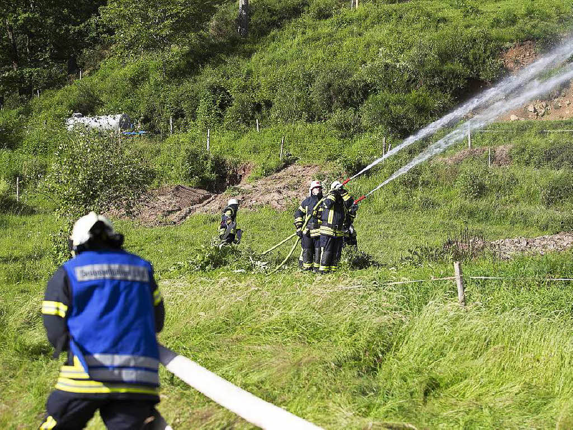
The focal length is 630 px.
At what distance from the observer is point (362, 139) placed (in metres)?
22.8

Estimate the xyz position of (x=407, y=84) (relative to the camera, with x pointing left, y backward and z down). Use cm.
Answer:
(-476, -2470, -513)

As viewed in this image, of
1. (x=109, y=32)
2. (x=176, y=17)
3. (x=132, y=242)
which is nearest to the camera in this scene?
(x=132, y=242)

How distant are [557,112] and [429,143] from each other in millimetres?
6386

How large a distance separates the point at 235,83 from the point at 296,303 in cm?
2449

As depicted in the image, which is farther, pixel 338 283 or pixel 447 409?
pixel 338 283

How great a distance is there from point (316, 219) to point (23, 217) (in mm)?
11899

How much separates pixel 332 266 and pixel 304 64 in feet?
66.0

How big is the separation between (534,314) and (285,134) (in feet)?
63.3

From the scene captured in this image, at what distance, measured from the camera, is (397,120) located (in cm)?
2233

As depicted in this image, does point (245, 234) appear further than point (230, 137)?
No

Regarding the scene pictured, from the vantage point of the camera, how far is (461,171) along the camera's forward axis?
62.6ft

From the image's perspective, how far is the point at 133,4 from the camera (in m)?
32.8

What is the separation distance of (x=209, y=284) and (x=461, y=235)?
255 inches

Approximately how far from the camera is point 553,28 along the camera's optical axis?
26703 millimetres

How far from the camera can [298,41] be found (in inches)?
1292

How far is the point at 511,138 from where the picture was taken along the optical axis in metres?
20.8

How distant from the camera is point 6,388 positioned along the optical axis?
541 cm

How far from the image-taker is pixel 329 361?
5.38 metres

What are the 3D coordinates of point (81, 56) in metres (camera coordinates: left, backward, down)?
(13.90, -42.47, -10.72)

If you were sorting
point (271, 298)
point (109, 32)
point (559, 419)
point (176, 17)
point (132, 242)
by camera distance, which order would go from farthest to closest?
1. point (109, 32)
2. point (176, 17)
3. point (132, 242)
4. point (271, 298)
5. point (559, 419)

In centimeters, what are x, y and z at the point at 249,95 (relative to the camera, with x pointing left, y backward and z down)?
(169, -2844, -542)
